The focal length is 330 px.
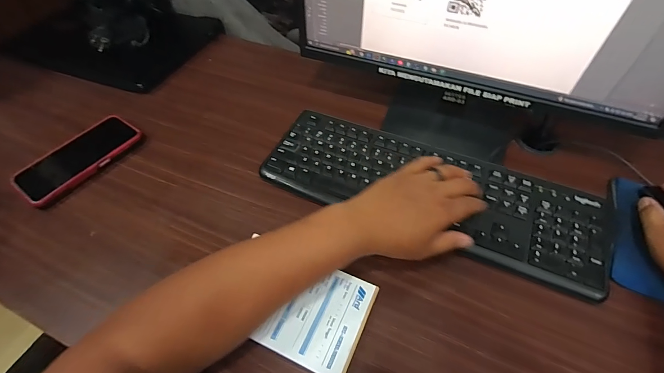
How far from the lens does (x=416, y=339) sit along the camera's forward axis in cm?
34.3

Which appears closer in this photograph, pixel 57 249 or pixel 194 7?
pixel 57 249

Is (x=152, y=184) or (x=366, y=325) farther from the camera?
(x=152, y=184)

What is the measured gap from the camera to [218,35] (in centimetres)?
73.8

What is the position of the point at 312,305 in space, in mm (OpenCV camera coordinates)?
(-22, 131, 364)

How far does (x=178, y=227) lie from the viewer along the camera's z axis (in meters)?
0.43

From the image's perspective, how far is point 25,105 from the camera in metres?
0.58

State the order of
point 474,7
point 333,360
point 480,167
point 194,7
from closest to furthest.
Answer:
point 333,360 → point 474,7 → point 480,167 → point 194,7

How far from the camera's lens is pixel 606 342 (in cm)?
34.2

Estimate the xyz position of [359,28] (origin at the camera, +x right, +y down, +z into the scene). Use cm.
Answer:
(3.9, -22.4, 47.1)

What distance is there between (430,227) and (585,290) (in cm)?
19.3

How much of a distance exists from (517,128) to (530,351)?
356 mm

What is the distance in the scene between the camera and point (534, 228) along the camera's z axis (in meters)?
0.40

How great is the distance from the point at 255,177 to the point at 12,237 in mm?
314

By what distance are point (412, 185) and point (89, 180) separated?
457mm

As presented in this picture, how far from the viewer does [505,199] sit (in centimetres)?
42.7

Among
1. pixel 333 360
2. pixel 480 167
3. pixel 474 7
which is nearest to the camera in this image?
pixel 333 360

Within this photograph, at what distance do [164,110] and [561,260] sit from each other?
620mm

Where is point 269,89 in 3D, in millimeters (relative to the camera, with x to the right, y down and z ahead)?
(-117, -184, 627)

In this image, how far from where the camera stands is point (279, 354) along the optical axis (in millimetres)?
335

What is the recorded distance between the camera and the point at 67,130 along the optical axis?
544 millimetres

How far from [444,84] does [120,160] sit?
49.9 cm

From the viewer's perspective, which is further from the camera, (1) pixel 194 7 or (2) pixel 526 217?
(1) pixel 194 7
